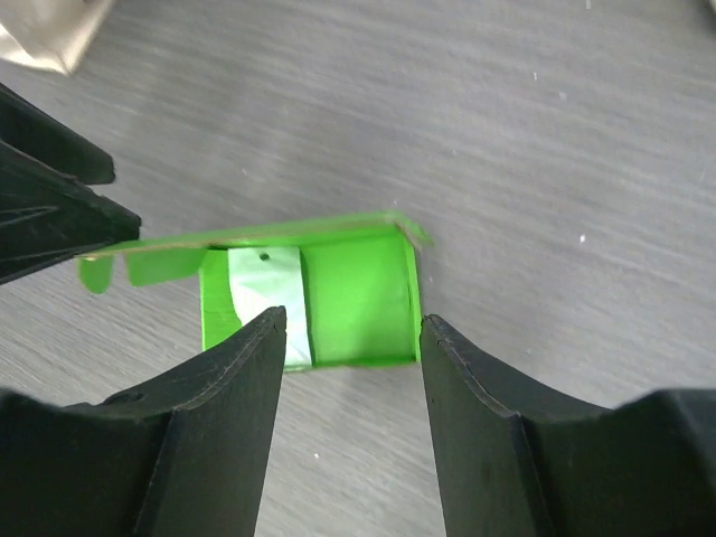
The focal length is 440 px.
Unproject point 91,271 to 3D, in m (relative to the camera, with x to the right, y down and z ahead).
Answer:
(-0.133, 0.002, 0.214)

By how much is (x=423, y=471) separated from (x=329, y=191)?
7.08 inches

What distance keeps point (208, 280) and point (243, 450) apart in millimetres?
199

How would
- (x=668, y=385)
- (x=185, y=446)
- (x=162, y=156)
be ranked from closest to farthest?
(x=185, y=446) → (x=668, y=385) → (x=162, y=156)

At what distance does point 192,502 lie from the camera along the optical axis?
0.071 m

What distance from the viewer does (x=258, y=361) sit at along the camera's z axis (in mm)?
109

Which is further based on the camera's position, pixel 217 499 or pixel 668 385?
pixel 668 385

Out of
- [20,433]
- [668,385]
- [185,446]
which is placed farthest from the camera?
[668,385]

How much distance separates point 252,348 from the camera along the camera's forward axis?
0.345ft

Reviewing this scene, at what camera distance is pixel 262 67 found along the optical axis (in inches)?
12.16

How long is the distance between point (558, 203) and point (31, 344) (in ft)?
1.205

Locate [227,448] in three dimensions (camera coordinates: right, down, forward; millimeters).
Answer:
(-25, 35, 84)

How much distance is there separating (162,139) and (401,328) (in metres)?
0.217

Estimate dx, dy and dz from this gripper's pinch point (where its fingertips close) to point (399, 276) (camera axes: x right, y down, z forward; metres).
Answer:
(0.027, -0.013, 0.118)

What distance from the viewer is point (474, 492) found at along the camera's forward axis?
7.9cm

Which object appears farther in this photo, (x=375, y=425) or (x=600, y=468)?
(x=375, y=425)

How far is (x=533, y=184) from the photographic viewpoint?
0.265 metres

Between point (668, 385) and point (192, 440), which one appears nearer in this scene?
point (192, 440)

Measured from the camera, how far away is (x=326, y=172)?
0.947 ft

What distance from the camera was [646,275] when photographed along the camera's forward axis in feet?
0.808

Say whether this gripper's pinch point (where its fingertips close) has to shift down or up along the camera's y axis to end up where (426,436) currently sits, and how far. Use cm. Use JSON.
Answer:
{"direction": "down", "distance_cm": 8.0}

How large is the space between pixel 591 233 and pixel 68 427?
271 mm

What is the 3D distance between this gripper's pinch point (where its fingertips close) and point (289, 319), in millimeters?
126

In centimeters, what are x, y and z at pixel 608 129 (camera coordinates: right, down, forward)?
(15.0, -8.4, 26.2)

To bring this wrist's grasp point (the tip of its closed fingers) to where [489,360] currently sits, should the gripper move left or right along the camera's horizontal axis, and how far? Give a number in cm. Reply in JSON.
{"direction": "right", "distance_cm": 3.2}

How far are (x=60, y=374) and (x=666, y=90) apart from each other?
432mm

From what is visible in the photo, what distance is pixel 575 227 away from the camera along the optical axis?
0.257 meters
